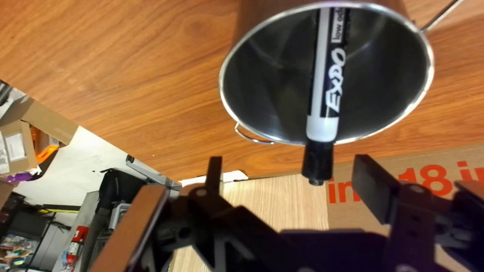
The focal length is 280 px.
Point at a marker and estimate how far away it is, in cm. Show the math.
Position in the image: (333, 17)
Endpoints: (310, 94), (340, 97)
Size in the image = √((340 - 310)² + (97 - 94)²) = 30 px
Real size ≈ 1.4 cm
Depth = focal length · real size / size in the image = 280 · 1.4 / 30 = 13.1 cm
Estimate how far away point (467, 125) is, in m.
0.24
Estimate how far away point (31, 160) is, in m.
1.28
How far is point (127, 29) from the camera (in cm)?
20.3
